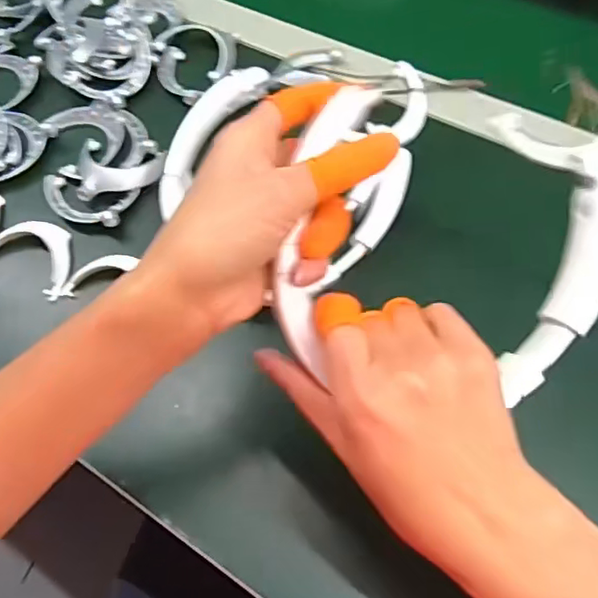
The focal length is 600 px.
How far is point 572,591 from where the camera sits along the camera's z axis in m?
0.247

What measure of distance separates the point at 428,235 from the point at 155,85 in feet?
0.829

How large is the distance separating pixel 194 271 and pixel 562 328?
180 mm

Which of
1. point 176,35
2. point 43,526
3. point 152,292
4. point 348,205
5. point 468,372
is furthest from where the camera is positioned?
point 43,526

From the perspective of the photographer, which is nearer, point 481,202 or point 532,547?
point 532,547

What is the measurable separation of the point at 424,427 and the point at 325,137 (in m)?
0.125

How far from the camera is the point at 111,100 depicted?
18.25 inches

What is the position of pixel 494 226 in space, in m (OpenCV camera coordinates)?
(0.130, -0.051, 0.416)

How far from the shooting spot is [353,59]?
0.489 meters

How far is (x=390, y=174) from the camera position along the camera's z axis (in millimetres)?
403

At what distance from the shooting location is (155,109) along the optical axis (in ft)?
1.534

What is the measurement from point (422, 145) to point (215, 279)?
25.0 cm

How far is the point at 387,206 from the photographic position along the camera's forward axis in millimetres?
400

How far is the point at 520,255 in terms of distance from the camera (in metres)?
0.408

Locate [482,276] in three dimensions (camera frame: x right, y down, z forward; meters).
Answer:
(0.120, -0.017, 0.415)

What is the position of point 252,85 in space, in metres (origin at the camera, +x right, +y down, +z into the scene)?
(-0.032, -0.152, 0.410)

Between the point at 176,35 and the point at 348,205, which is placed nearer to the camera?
the point at 348,205

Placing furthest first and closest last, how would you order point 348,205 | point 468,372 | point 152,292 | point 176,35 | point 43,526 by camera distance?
point 43,526
point 176,35
point 348,205
point 468,372
point 152,292

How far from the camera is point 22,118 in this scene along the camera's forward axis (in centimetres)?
45.9

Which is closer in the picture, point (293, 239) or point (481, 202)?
point (293, 239)

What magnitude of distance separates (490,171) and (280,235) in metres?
0.234

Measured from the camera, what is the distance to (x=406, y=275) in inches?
16.80

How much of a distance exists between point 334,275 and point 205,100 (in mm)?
148
